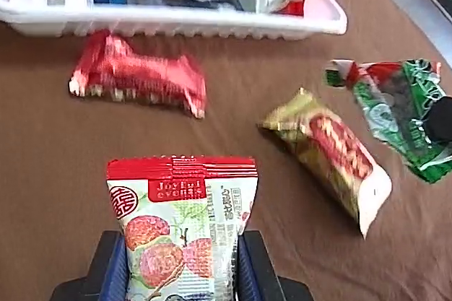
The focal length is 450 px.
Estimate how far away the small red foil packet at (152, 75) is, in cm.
25.1
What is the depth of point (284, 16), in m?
0.29
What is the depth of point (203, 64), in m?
0.27
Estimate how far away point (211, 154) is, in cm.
22.8
